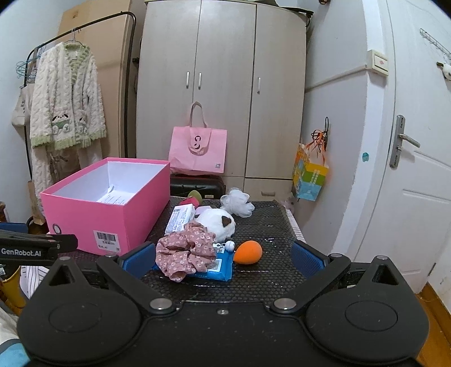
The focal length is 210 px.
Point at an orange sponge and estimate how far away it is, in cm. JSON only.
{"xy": [248, 252], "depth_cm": 35.1}
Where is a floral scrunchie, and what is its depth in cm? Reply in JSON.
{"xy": [186, 251], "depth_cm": 32.4}
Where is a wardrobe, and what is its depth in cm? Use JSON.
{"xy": [223, 85], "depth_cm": 112.3}
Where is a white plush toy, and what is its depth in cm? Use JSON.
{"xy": [217, 222], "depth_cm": 37.4}
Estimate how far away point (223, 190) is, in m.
1.177
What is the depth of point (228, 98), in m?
1.159
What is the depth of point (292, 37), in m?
1.007
